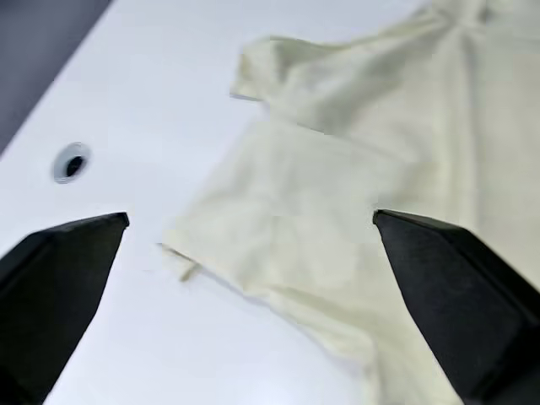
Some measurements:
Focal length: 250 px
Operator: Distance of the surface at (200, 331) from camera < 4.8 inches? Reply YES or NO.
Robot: NO.
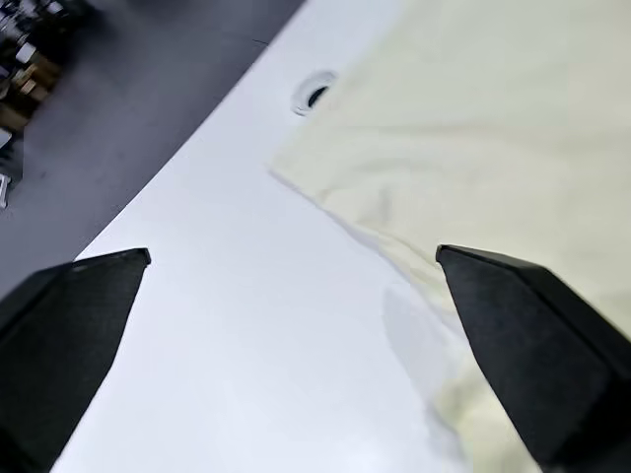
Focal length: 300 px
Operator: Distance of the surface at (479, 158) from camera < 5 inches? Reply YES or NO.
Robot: NO.
